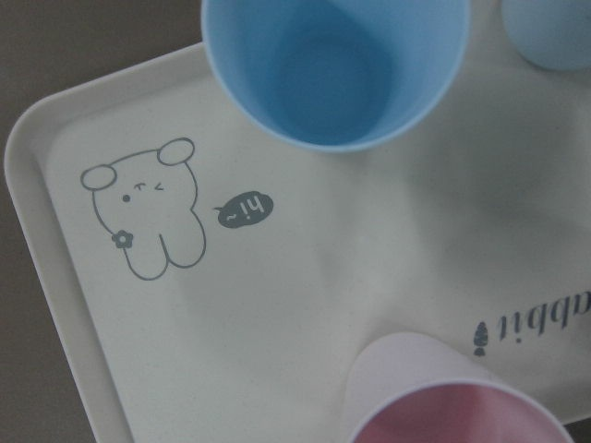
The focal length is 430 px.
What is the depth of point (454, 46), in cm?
12.2
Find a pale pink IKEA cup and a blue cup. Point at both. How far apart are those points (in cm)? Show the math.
Pale pink IKEA cup: pixel (389, 383), depth ≈ 15.5 cm
Blue cup: pixel (335, 76), depth ≈ 20.1 cm
Offset across the image ≈ 12.8 cm
Depth offset = 20.1 - 15.5 = 4.6 cm
Total distance = sqrt(offset across the image^2 + depth offset^2) = sqrt(12.8^2 + 4.6^2) = 13.6 cm
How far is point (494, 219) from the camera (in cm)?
20.5
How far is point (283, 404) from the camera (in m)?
0.217
